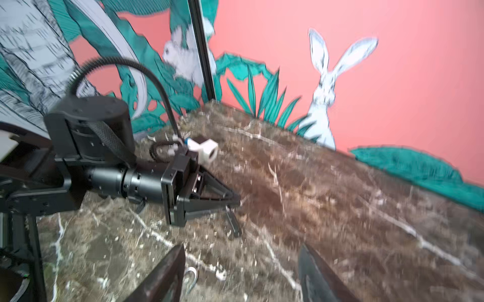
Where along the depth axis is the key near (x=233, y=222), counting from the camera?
Around 39.6 centimeters.
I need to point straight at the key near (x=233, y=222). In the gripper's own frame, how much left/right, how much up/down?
1.3 centimeters left, 22.0 centimeters down.
